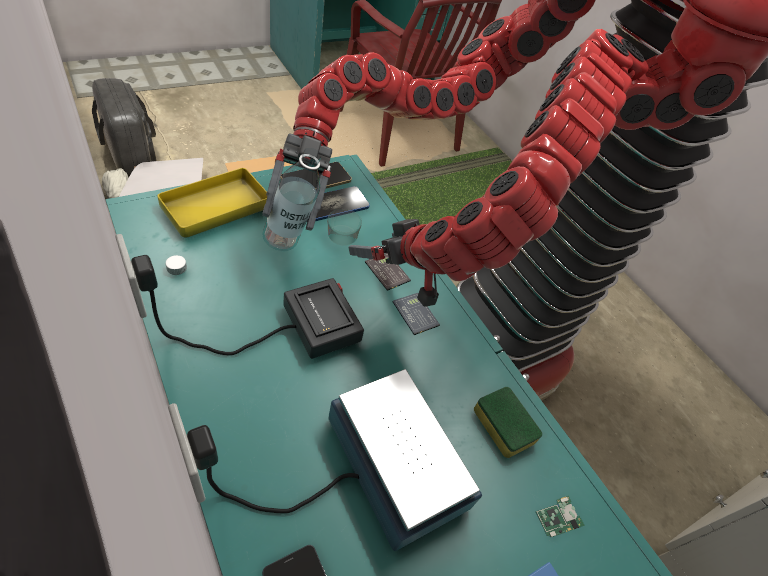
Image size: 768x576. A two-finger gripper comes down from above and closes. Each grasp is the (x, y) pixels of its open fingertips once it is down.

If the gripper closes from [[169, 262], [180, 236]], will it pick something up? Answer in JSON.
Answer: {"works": false, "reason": "finger_hits_object"}

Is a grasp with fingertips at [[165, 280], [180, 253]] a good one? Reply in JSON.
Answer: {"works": true}

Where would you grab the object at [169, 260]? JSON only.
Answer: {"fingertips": [[159, 270], [193, 264]]}

